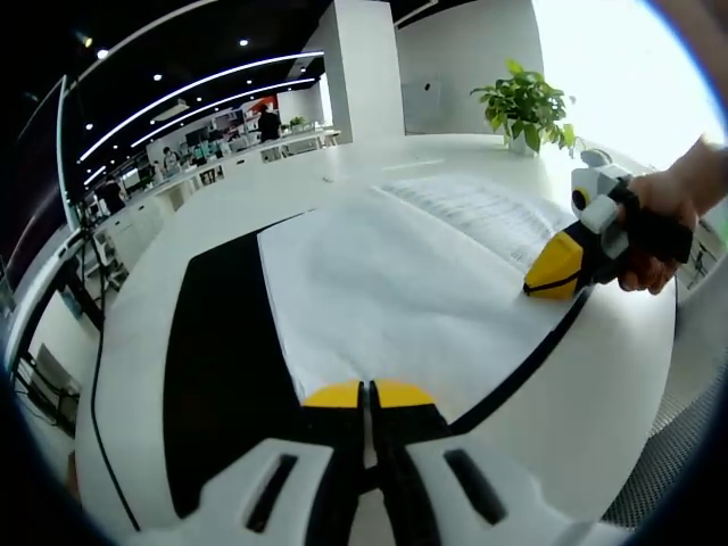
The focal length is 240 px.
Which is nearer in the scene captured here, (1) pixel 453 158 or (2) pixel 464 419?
(2) pixel 464 419

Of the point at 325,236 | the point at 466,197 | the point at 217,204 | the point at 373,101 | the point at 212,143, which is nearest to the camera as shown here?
the point at 325,236

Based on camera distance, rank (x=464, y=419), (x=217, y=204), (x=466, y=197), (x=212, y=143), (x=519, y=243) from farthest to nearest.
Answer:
(x=212, y=143), (x=217, y=204), (x=466, y=197), (x=519, y=243), (x=464, y=419)

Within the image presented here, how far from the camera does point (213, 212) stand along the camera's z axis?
0.441 m

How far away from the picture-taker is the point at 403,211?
272 mm

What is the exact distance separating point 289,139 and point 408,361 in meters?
2.907

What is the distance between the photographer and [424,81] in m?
2.487

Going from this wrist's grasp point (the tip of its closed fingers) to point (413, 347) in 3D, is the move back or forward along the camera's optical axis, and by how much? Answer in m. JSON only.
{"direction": "forward", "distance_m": 0.020}

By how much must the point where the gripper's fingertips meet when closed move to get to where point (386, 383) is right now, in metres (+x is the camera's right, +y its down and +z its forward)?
(0.005, -0.007, -0.013)

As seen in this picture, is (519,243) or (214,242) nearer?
(519,243)

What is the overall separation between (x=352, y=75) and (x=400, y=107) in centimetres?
77.0

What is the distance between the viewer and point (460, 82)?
2.100 m

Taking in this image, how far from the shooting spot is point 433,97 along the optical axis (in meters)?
2.523

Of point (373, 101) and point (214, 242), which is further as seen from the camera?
point (373, 101)

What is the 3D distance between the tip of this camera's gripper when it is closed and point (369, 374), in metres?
0.010

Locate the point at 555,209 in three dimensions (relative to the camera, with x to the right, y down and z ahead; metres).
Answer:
(0.263, -0.088, 0.249)

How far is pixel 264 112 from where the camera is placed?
339.0 centimetres

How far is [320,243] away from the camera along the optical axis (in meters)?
0.248

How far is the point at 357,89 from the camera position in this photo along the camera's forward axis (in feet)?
7.081

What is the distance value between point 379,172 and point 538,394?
0.472 m

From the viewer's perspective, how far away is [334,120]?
263.7 centimetres

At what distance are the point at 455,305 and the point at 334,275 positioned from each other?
10.1 centimetres

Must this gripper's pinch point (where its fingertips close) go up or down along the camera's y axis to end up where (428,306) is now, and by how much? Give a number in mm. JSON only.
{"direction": "up", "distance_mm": 36}

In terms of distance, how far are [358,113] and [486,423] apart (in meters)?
2.966

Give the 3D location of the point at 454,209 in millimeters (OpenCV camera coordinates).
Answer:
(102, -74, 260)

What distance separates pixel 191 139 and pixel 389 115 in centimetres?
450.9

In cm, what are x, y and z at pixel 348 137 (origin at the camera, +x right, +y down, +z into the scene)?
(-22.2, -163.1, 254.2)
